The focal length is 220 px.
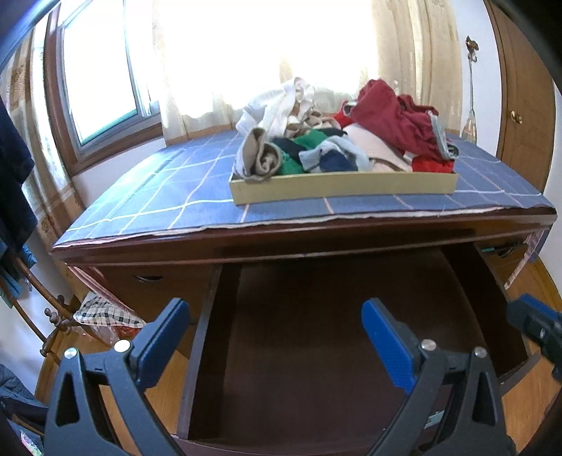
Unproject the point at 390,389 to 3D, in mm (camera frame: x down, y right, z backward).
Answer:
(184, 141, -188)

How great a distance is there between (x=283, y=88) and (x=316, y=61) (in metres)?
0.430

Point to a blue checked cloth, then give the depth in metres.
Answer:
(157, 196), 0.320 metres

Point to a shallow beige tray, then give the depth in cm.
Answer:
[344,191], 23.5 cm

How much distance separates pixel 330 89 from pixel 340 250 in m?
0.606

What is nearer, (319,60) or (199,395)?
(199,395)

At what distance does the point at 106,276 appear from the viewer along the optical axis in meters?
0.368

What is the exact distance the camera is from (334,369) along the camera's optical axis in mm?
226

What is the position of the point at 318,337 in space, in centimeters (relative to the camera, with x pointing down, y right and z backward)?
(13.1, 5.9, -26.5)

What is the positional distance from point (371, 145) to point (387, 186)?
0.076m

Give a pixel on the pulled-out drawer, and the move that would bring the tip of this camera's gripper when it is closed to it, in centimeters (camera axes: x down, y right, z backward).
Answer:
(316,333), offset (9.3, 5.7, -13.9)

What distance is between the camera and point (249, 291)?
1.106ft

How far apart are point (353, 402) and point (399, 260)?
25.7 cm

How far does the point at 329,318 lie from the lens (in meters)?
0.284

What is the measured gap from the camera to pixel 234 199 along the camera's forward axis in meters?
0.247

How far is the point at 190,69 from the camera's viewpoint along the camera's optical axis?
0.505 metres

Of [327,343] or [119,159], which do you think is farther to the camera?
[119,159]

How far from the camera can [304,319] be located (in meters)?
0.289

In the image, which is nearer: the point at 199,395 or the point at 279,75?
the point at 199,395

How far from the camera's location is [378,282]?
31.8cm
